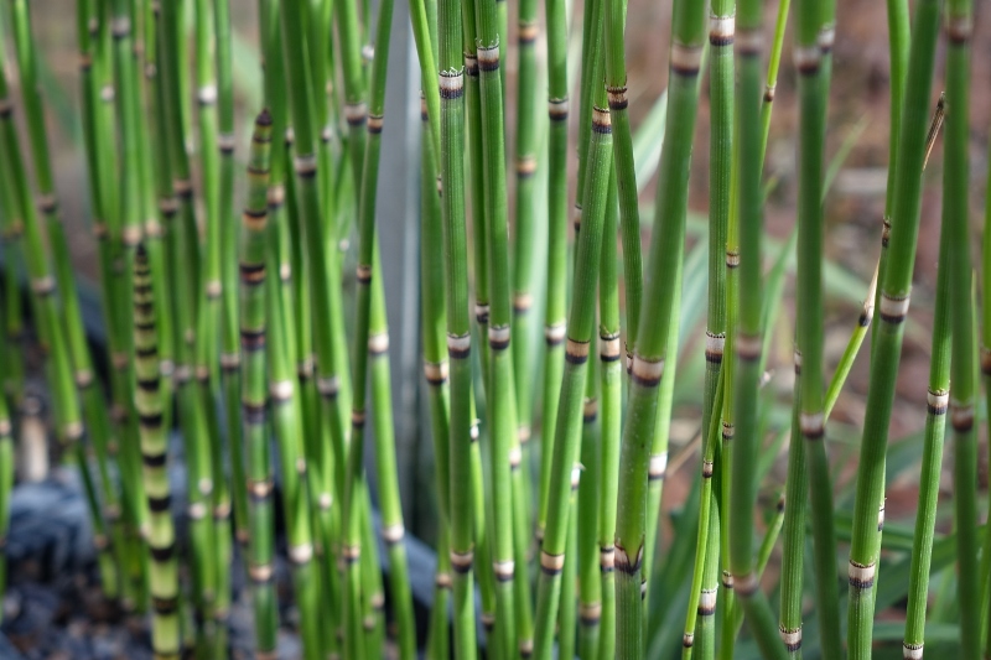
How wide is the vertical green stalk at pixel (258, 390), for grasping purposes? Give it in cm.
1.1 centimetres
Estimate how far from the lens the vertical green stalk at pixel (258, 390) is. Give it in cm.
72.9 centimetres
